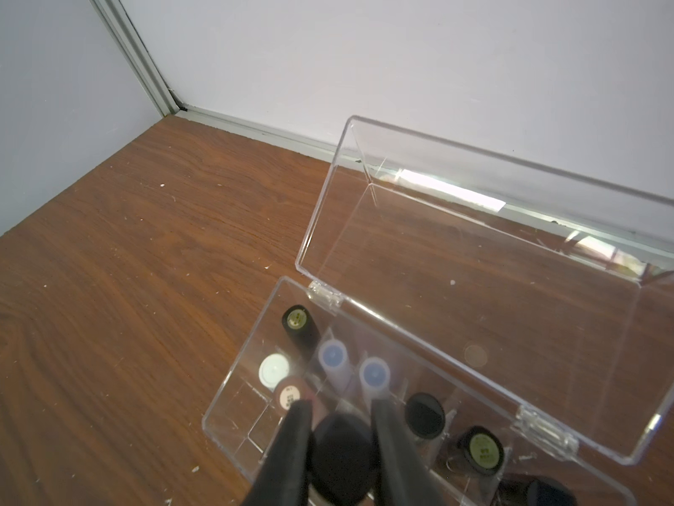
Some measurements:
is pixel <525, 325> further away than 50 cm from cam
No.
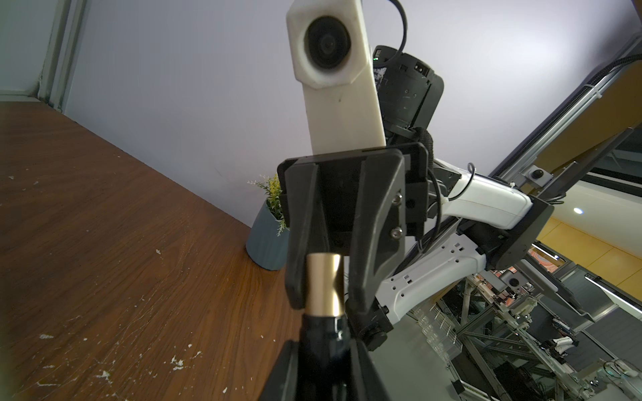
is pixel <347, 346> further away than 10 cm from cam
No.
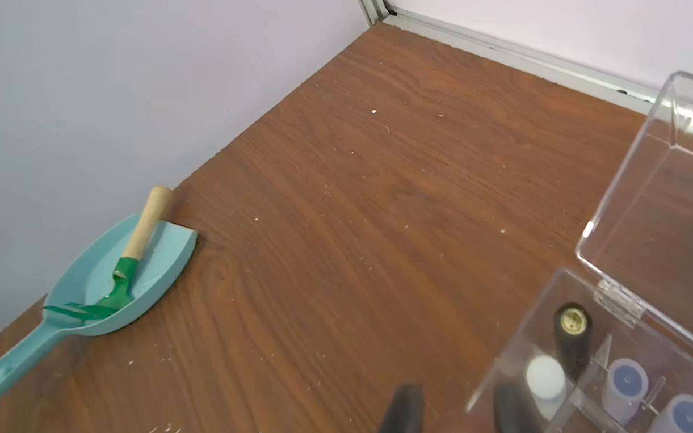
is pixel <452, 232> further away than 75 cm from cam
No.
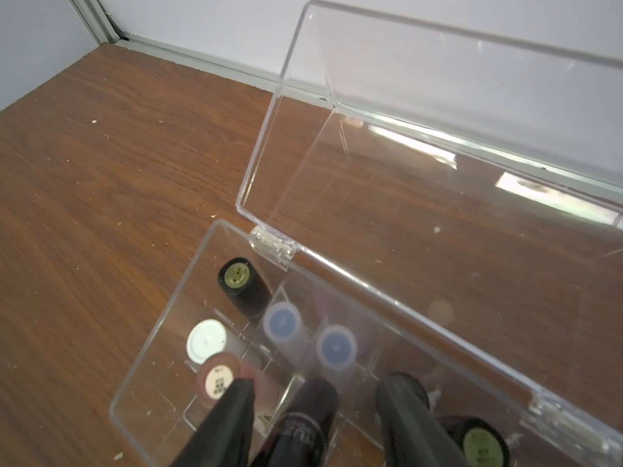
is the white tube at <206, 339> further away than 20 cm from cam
No.
